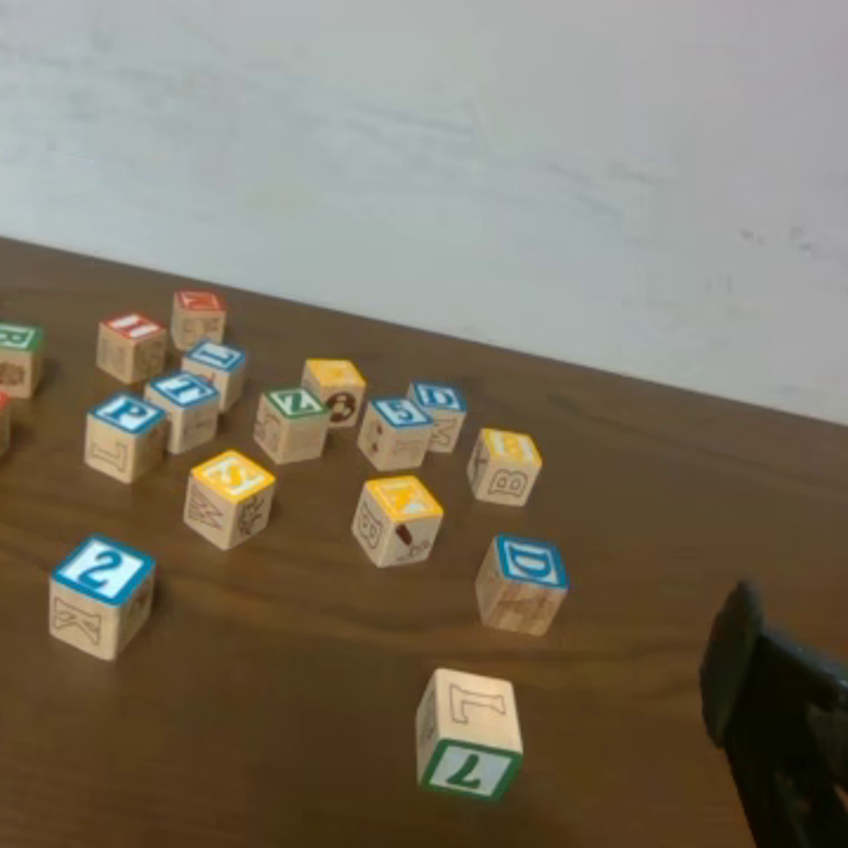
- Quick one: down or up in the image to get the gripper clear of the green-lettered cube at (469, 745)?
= up
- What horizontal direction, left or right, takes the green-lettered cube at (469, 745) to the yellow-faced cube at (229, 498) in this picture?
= left
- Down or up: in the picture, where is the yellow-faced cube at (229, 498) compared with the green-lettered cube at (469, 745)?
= up
